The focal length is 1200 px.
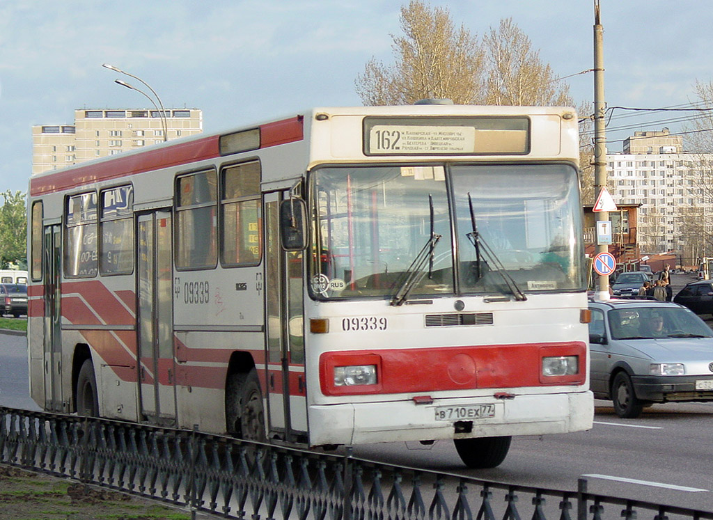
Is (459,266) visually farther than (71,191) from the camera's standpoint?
No

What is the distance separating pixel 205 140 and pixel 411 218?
2.64 metres

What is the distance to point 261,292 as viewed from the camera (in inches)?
381

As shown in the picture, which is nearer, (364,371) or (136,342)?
(364,371)

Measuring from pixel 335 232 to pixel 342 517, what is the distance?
2896 mm

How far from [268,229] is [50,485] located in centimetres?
264

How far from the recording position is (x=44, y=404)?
1479cm

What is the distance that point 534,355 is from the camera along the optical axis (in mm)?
9180

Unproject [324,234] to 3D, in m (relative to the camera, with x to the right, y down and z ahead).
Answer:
(-0.23, -0.18, 8.81)

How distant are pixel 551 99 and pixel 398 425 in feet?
190

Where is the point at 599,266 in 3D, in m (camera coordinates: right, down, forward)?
(5.02, 0.13, 24.89)

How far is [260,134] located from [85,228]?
4.45m

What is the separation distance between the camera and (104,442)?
9.04m

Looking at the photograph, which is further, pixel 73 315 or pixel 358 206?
pixel 73 315

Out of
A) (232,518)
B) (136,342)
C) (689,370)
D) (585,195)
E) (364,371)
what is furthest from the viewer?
(585,195)

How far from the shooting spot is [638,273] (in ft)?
198

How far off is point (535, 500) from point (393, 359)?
3592 mm

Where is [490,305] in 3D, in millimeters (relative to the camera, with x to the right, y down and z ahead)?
(1012, 342, 9094)

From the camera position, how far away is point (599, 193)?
81.7 ft

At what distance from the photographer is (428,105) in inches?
373

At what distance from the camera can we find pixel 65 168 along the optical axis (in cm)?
1418

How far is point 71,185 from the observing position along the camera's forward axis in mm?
13969

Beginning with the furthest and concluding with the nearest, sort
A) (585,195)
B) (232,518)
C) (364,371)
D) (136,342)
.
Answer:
(585,195)
(136,342)
(364,371)
(232,518)
